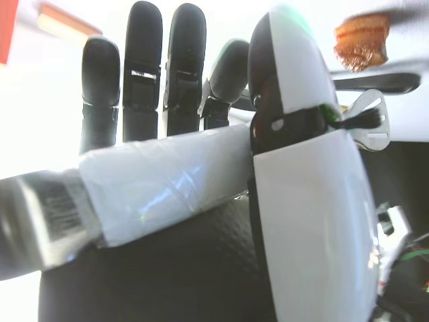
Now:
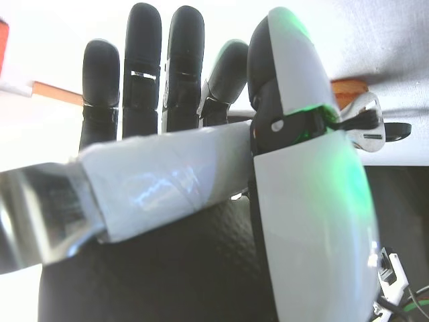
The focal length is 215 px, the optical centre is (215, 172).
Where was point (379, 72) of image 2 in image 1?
[404, 6]
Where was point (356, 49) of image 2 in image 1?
out of view
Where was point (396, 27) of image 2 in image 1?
out of view
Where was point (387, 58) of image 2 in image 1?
out of view
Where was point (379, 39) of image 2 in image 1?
out of view
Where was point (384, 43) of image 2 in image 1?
out of view
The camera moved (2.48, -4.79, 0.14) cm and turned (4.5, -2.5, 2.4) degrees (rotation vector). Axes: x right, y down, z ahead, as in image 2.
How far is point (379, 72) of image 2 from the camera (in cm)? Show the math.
In image 1: (404, 6)
Lens distortion: too large to triangulate
Depth ~ 15.1 cm
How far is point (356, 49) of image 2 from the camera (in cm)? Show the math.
In image 1: out of view, so can't triangulate
Depth ~ 13.2 cm
